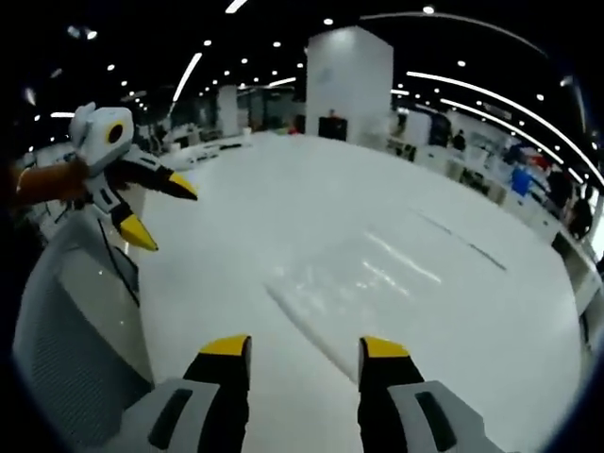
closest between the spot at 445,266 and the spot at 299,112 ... the spot at 445,266
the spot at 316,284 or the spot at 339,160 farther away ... the spot at 339,160
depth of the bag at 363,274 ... 27.5 centimetres
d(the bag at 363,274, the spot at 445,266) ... 16.5 centimetres
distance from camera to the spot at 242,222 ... 37.5 centimetres
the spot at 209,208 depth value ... 42.5 centimetres
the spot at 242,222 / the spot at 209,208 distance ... 11.9 centimetres
